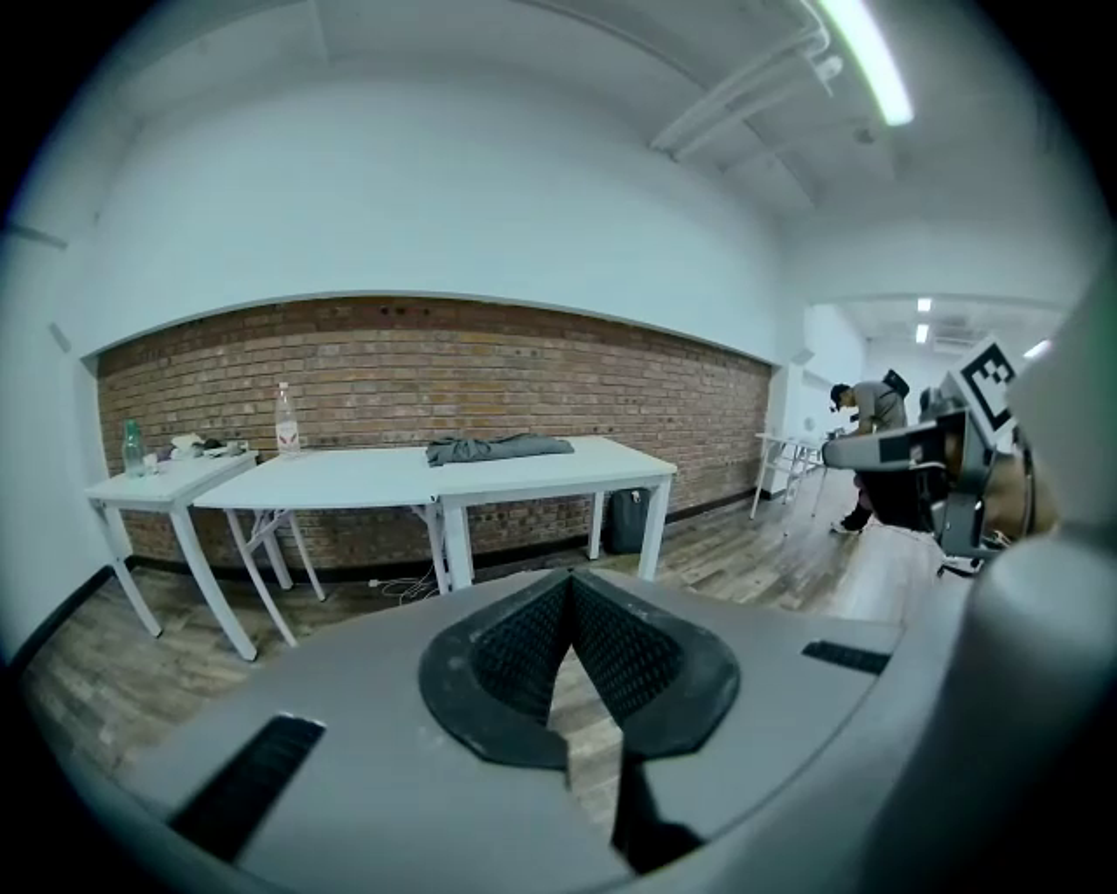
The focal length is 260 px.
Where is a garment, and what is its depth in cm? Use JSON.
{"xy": [498, 447], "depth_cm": 92.4}
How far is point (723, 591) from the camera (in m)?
1.220
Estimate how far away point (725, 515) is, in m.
2.082
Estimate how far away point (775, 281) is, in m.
1.900
